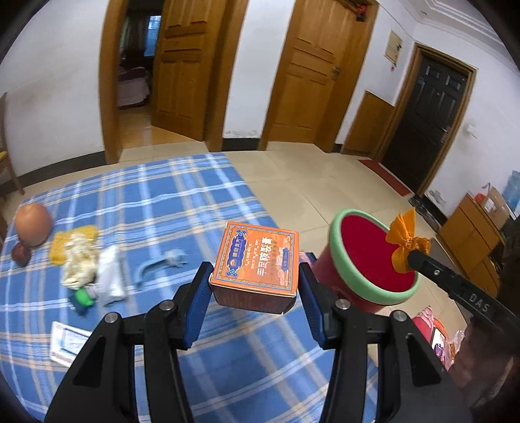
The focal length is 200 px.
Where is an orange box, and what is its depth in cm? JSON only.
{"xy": [257, 267], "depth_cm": 10.7}
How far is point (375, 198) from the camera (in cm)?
164.8
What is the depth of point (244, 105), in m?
1.42
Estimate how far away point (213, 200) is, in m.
0.33
